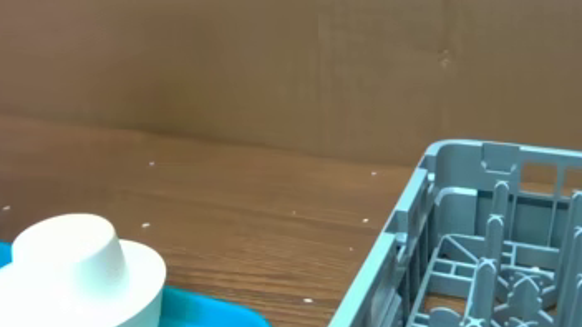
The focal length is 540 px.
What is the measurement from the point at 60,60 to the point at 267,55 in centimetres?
33.1

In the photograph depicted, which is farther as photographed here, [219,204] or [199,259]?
[219,204]

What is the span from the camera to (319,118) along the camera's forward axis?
663mm

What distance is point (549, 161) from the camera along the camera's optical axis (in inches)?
15.32

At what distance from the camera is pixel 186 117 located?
752 millimetres

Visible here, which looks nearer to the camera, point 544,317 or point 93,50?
point 544,317

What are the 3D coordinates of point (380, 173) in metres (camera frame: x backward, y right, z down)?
(-0.627, 0.107, 0.012)

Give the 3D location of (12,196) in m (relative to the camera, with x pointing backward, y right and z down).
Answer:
(-0.626, -0.297, 0.037)

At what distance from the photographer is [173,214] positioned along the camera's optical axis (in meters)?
0.562

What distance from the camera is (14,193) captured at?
2.067 ft

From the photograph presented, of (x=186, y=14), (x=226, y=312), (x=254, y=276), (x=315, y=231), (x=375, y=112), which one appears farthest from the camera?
(x=186, y=14)

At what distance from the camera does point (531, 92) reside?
1.770 ft

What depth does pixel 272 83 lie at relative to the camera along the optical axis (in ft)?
2.211

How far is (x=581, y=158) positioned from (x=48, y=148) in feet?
2.144

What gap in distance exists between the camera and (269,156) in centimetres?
68.8

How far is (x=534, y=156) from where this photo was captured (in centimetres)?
39.4

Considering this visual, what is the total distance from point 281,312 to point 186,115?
1.341 feet

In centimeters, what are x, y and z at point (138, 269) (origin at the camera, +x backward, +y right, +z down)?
(-36.7, -9.8, 7.0)

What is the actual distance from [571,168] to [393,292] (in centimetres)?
19.4

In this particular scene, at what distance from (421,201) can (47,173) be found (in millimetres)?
489

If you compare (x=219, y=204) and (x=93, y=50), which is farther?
(x=93, y=50)

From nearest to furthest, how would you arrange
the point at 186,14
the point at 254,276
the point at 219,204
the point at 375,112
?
the point at 254,276
the point at 219,204
the point at 375,112
the point at 186,14

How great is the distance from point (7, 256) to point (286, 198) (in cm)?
25.6
